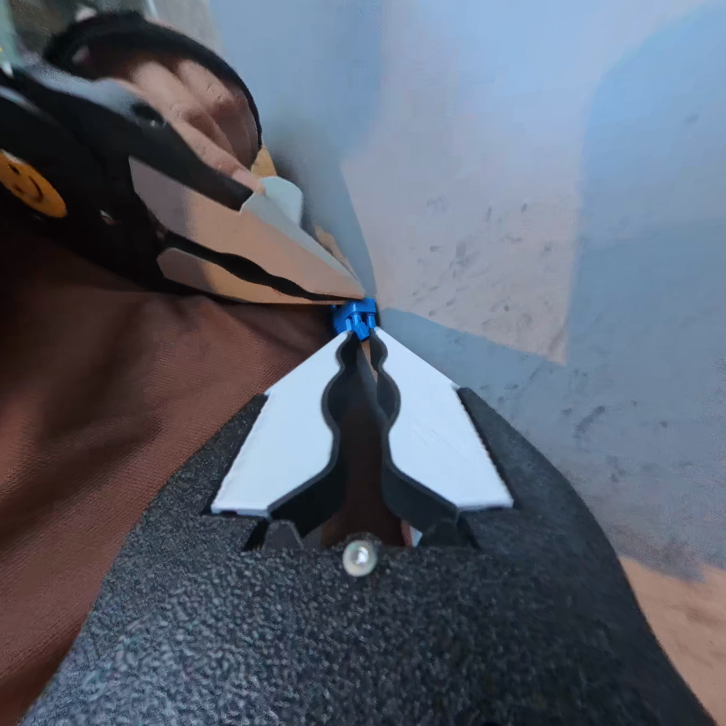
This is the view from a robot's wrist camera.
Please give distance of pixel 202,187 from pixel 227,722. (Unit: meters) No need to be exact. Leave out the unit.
0.14
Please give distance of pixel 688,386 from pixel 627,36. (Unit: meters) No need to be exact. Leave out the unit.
0.09
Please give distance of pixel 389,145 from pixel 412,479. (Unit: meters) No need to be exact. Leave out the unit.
0.14
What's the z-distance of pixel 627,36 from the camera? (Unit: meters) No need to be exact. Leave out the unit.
0.08
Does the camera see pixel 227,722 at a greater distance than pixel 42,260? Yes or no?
no
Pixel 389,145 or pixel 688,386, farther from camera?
pixel 389,145
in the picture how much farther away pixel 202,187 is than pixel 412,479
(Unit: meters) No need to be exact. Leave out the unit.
0.04
